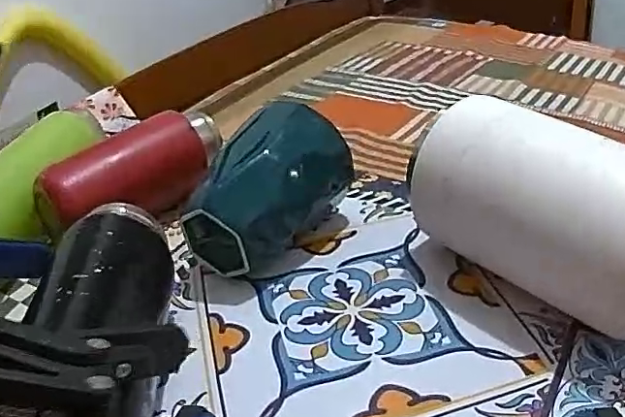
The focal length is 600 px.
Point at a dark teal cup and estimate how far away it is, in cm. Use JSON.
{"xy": [275, 180], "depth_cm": 29.9}
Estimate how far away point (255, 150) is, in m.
0.303
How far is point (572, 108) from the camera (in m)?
0.954
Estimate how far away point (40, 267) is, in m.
0.248
